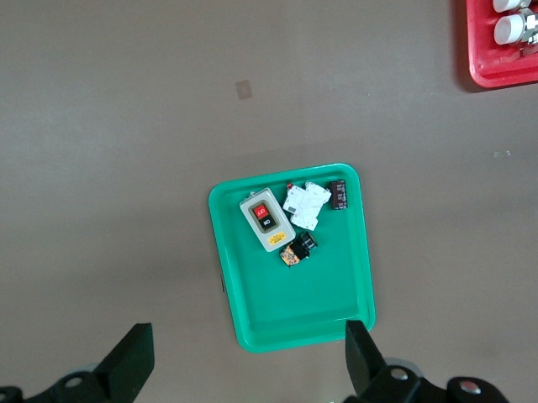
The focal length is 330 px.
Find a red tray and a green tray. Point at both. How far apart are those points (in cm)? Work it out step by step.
Red tray: at (496, 65), depth: about 55.1 cm
Green tray: at (284, 306), depth: about 63.3 cm
Gap in the image plane: about 56.6 cm
Depth gap = 63.3 - 55.1 = 8.2 cm
Straight-line distance = sqrt(gap in the image plane^2 + depth gap^2) = sqrt(56.6^2 + 8.2^2) = 57.2 cm
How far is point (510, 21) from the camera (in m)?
0.511
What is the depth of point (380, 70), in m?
0.555
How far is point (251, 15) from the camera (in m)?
0.535
